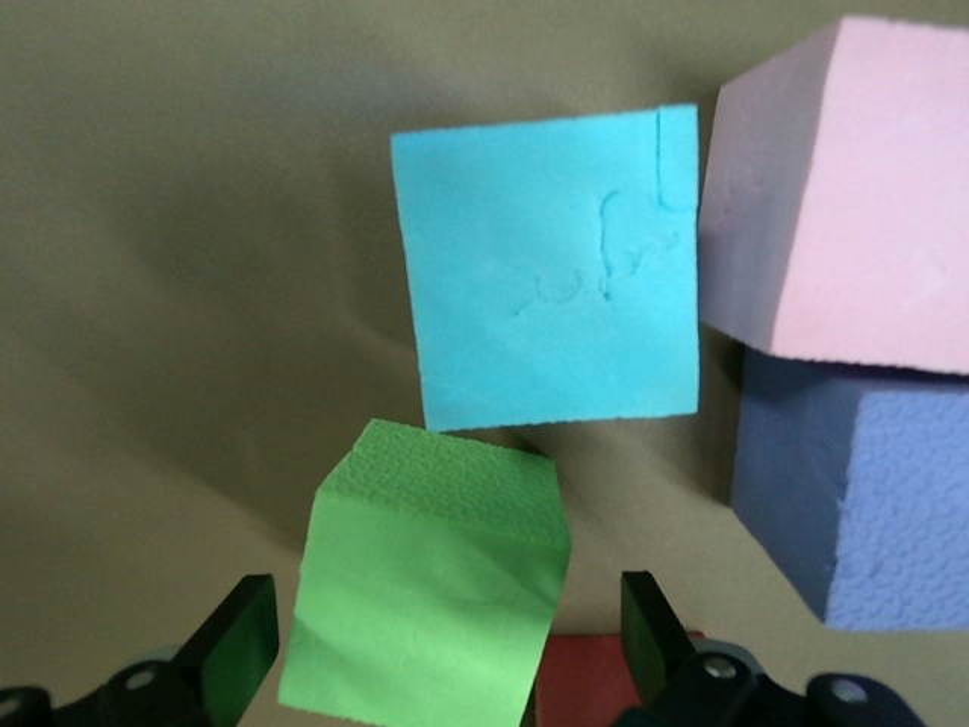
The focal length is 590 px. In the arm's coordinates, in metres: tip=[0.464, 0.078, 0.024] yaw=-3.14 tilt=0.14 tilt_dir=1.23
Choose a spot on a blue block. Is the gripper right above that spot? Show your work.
Blue block: at (550, 230)
Spot straight below the gripper: (449, 579)
Offset right in the image: about 0.025 m
Offset up in the image: about 0.095 m
Image right, in the arm's axes = (cos(yaw), sin(yaw)) = (cos(-3.14), sin(-3.14)) = (-1.000, -0.002)
Image up, in the arm's axes = (-sin(yaw), cos(yaw)) = (0.002, -1.000)
Move = offset right * image right + offset up * image up = 0.025 * (-1.000, -0.002) + 0.095 * (0.002, -1.000) = (-0.025, -0.095) m
Target = tip + move = (0.464, 0.078) + (-0.025, -0.095) = (0.439, -0.017) m
Length of the move = sqrt((-0.025)^2 + (-0.095)^2) = 0.098 m
Lined up (within 0.02 m)? 0.098 >= 0.02, so no
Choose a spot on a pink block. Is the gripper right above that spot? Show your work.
Pink block: at (836, 208)
Spot straight below the gripper: (449, 579)
Offset right in the image: about 0.079 m
Offset up in the image: about 0.099 m
Image right, in the arm's axes = (cos(yaw), sin(yaw)) = (cos(-3.14), sin(-3.14)) = (-1.000, -0.002)
Image up, in the arm's axes = (-sin(yaw), cos(yaw)) = (0.002, -1.000)
Move = offset right * image right + offset up * image up = 0.079 * (-1.000, -0.002) + 0.099 * (0.002, -1.000) = (-0.079, -0.099) m
Target = tip + move = (0.464, 0.078) + (-0.079, -0.099) = (0.385, -0.021) m
Length of the move = sqrt((-0.079)^2 + (-0.099)^2) = 0.127 m
Lined up (within 0.02 m)? 0.127 >= 0.02, so no
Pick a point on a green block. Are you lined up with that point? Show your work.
Green block: at (435, 559)
Spot straight below the gripper: (449, 579)
Offset right in the image: about 0.001 m
Offset up in the image: about 0.026 m
Image right, in the arm's axes = (cos(yaw), sin(yaw)) = (cos(-3.14), sin(-3.14)) = (-1.000, -0.002)
Image up, in the arm's axes = (-sin(yaw), cos(yaw)) = (0.002, -1.000)
Move = offset right * image right + offset up * image up = 0.001 * (-1.000, -0.002) + 0.026 * (0.002, -1.000) = (-0.001, -0.026) m
Target = tip + move = (0.464, 0.078) + (-0.001, -0.026) = (0.463, 0.052) m
Length of the move = sqrt((-0.001)^2 + (-0.026)^2) = 0.026 m
Lined up (within 0.02 m)? 0.026 >= 0.02, so no
